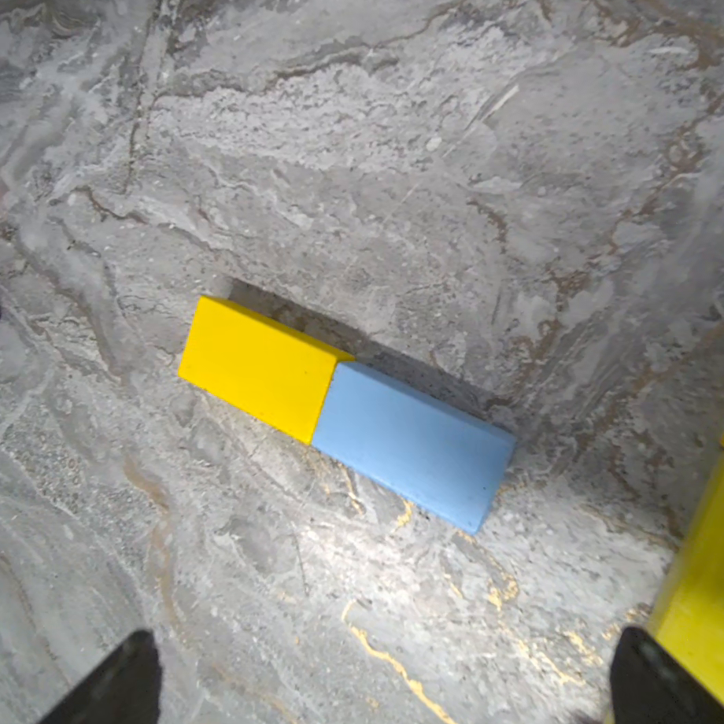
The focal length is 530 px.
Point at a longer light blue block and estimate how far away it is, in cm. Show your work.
Position in the image: (390, 431)
Edges: (323, 405), (497, 486)
Apparent span = √((497 - 323)² + (486 - 405)²) = 192 px
True span ≈ 6.0 cm
Depth = focal length × true span / apparent span = 530 × 6.0 / 192 = 16.6 cm
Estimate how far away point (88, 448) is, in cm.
23.1
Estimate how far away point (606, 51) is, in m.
0.16
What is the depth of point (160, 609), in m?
0.22
